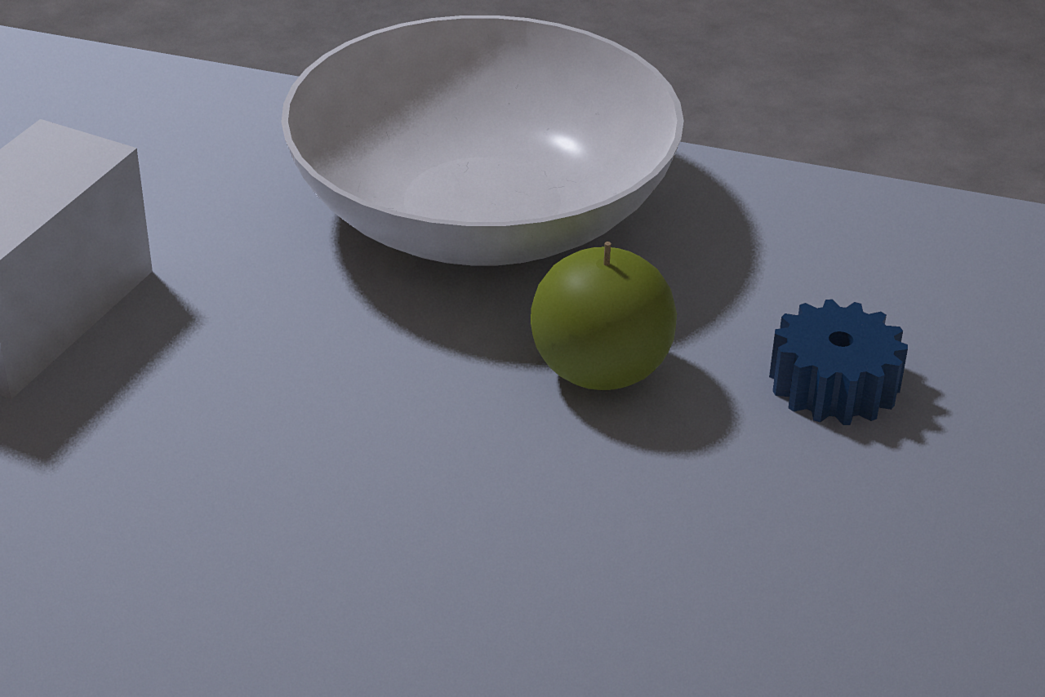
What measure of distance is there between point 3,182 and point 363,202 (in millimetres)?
149

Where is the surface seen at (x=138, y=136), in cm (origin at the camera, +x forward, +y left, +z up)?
(93.9, 19.0, 10.5)

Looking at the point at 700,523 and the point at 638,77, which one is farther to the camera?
the point at 638,77

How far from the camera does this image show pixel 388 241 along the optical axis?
82.3 centimetres

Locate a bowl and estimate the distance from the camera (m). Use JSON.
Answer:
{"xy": [482, 136], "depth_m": 0.933}

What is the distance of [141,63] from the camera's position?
39.20 inches

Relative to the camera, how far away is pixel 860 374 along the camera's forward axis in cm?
76.8

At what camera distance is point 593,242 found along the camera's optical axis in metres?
0.88

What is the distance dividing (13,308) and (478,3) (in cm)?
163.1

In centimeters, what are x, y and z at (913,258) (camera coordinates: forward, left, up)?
(87.0, -17.9, 4.1)

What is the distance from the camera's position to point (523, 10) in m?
2.33

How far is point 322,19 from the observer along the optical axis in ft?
7.54

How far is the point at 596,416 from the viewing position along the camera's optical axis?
77.8 cm

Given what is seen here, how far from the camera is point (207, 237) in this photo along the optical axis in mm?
873

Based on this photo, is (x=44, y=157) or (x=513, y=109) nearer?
(x=44, y=157)

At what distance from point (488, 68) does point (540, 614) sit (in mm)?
343

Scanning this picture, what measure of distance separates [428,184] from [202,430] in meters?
0.20

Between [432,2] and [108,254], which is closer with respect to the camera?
[108,254]
